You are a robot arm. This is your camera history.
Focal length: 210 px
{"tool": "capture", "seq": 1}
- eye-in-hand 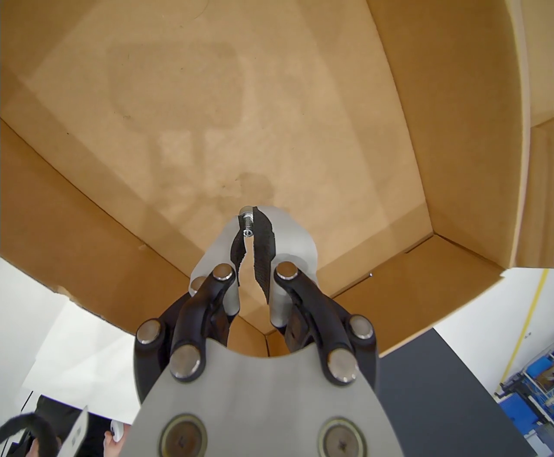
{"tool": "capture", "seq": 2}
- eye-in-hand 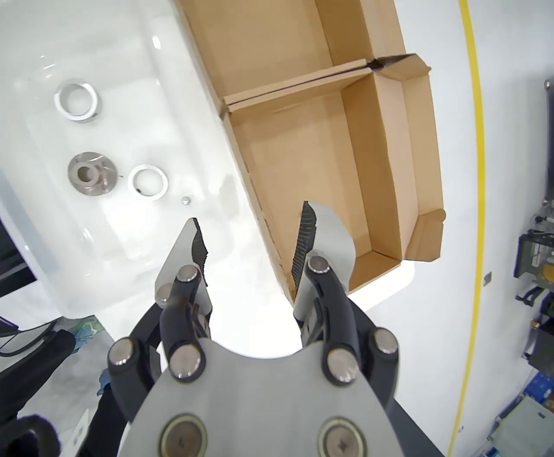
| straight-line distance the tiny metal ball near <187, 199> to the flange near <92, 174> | 11 centimeters |
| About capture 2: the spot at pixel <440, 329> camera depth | 177 centimeters |
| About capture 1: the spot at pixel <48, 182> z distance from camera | 11 centimeters |
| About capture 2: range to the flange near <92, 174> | 25 centimeters |
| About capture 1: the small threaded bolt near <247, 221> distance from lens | 13 centimeters |
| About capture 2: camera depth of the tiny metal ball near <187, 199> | 31 centimeters |
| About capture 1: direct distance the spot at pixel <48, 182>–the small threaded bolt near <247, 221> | 11 centimeters |
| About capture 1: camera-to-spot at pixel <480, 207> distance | 13 centimeters |
